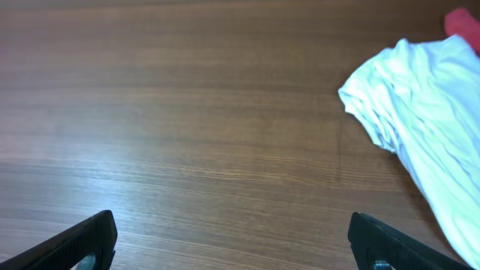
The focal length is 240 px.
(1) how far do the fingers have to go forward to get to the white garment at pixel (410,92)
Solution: about 27.1 centimetres
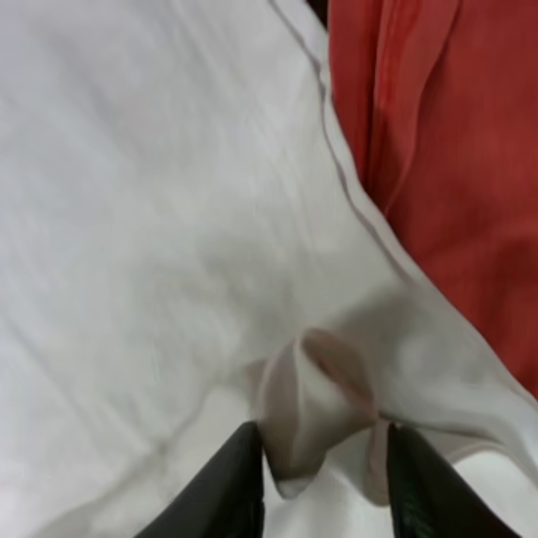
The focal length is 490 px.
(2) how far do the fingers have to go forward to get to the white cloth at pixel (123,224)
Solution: about 7.6 centimetres
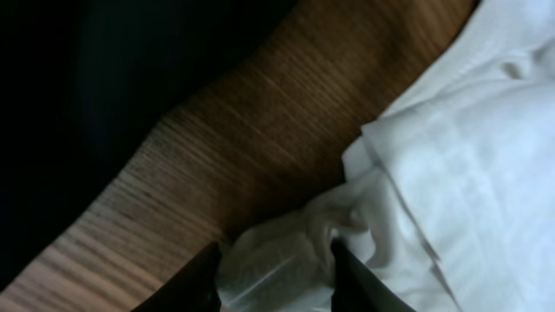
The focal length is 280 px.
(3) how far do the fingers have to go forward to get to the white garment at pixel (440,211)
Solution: about 1.9 centimetres
